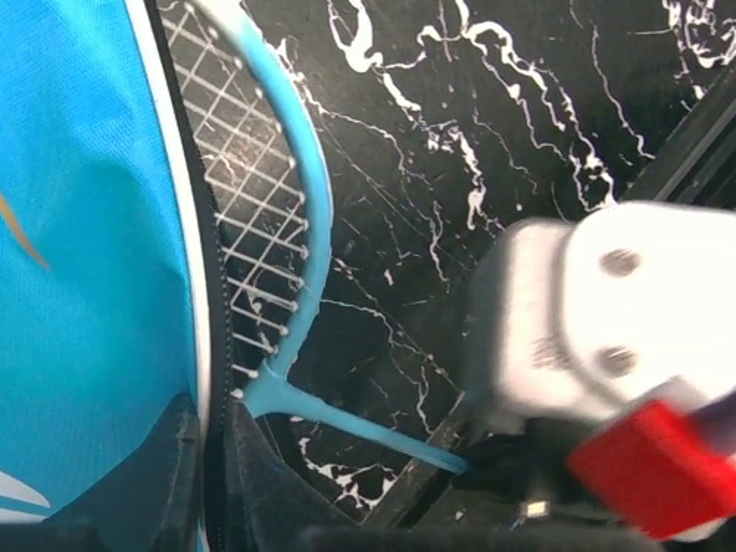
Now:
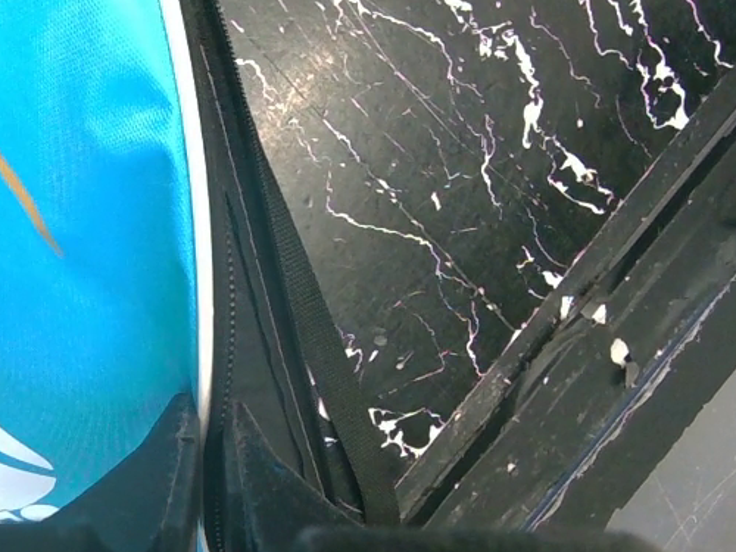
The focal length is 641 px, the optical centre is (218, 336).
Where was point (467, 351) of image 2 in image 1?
[417, 411]
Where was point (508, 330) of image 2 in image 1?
[455, 391]
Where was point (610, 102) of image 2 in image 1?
[545, 189]
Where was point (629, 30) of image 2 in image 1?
[561, 126]
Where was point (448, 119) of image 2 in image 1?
[400, 205]
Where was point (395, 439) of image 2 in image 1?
[351, 492]
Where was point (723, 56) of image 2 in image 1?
[646, 148]
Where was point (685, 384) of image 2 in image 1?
hidden
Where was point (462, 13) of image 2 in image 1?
[412, 113]
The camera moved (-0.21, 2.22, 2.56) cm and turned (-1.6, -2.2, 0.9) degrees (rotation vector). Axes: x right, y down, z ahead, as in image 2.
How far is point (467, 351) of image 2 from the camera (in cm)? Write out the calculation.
In image 1: (417, 411)
Lens distortion: small
With the camera's turn undone = (417, 411) rotated by (1.6, 2.2, -0.9) degrees = (445, 390)
Disparity in y = 390 - 351 = 39 px
Pixels from centre = 390 - 336 = 54 px
Depth = (focal length * move down - pixels from centre * move ahead) / disparity = (641 * 2.22 - 54 * 2.56) / 39 = (1423.02 - 138.24) / 39 = 1284.78 / 39 = 32.9 cm
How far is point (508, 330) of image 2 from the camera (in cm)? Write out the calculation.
In image 1: (455, 391)
Lens distortion: small
With the camera's turn undone = (455, 391) rotated by (1.6, 2.2, -0.9) degrees = (484, 370)
Disparity in y = 370 - 330 = 40 px
Pixels from centre = 370 - 336 = 34 px
Depth = (focal length * move down - pixels from centre * move ahead) / disparity = (641 * 2.22 - 34 * 2.56) / 40 = (1423.02 - 87.04) / 40 = 1335.98 / 40 = 33.4 cm
